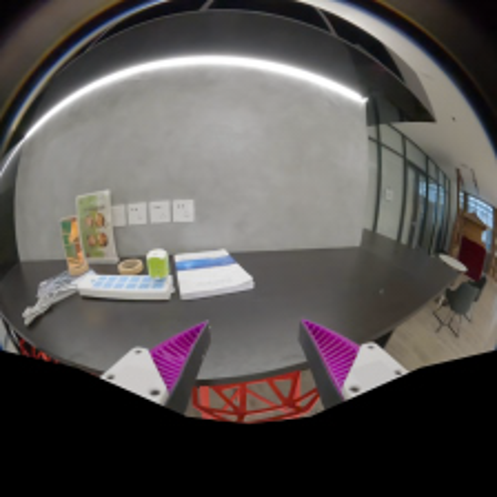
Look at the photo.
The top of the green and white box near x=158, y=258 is 12 centimeters above the table.
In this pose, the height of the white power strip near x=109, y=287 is 4 centimeters.
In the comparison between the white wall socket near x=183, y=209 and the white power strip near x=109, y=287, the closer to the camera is the white power strip.
